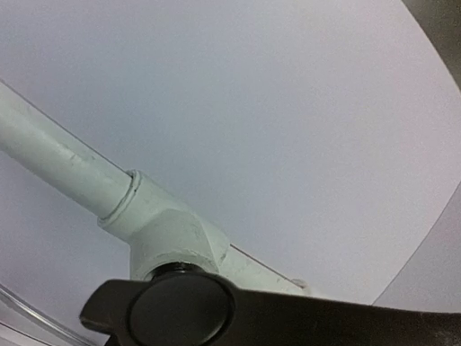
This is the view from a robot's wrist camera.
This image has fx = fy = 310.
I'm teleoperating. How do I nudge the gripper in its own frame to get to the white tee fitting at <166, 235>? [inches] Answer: The fingertips will meet the white tee fitting at <166, 235> after a gripper-frame move of 0.5 inches left, 0.1 inches up and 1.5 inches forward.
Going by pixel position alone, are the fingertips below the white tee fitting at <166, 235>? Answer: Yes.
